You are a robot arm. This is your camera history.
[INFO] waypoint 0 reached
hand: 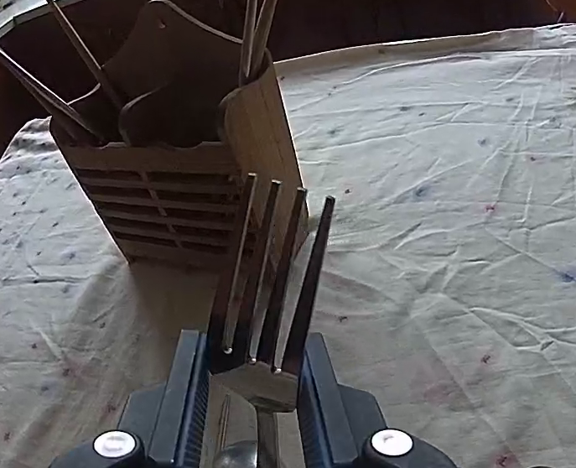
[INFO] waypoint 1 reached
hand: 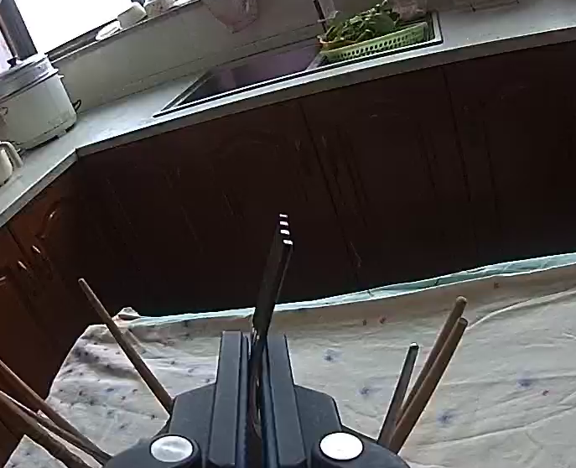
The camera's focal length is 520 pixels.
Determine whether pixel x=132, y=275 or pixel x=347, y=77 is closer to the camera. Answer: pixel x=347, y=77
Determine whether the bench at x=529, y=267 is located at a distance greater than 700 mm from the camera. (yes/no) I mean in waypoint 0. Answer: no
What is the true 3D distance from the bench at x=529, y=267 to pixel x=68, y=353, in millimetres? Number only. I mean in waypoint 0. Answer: 323
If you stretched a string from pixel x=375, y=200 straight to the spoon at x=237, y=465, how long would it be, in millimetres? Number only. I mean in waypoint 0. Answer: 226
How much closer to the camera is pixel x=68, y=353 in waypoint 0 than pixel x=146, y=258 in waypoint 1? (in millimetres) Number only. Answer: 1282
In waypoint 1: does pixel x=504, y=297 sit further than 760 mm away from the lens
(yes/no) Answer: no
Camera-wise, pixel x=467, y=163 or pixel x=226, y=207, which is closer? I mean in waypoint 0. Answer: pixel x=226, y=207
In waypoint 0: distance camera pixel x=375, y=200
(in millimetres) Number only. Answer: 396
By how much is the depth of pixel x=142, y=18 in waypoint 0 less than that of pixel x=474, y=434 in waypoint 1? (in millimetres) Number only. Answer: 48
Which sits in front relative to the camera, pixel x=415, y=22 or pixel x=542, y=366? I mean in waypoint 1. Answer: pixel x=542, y=366
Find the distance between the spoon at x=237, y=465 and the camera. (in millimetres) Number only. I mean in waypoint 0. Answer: 252
